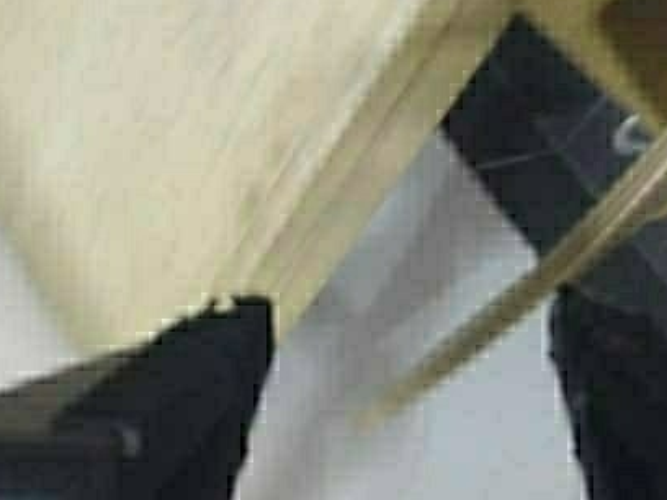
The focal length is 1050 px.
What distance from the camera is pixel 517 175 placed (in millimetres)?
1117

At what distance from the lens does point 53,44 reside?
0.664m

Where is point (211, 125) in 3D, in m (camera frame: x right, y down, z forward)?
(-0.063, -0.065, 0.562)

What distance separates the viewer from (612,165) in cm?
114.9

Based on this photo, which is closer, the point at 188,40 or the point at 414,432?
the point at 188,40

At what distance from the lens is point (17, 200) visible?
0.745 m

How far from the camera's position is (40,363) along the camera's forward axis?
2.385ft

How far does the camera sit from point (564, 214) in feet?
3.668

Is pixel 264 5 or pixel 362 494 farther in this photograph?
pixel 362 494

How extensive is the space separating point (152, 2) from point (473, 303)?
0.485 metres

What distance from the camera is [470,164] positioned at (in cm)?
109.6

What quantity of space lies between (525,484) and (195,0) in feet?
1.663

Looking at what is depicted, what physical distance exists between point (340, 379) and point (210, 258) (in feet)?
0.929

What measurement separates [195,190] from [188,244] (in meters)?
0.034

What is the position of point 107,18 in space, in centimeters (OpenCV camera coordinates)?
(-12.7, -13.1, 61.4)

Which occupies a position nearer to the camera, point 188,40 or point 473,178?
point 188,40

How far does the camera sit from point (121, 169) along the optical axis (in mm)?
636

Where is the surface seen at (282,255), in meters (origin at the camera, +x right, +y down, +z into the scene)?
(-0.027, 0.003, 0.578)

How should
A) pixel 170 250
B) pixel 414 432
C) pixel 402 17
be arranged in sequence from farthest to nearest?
1. pixel 414 432
2. pixel 170 250
3. pixel 402 17

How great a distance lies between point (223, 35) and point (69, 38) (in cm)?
15.0

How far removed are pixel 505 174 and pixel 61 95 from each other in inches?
22.12

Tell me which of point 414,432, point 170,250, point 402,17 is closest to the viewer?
point 402,17

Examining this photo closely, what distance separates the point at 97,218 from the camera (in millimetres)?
669
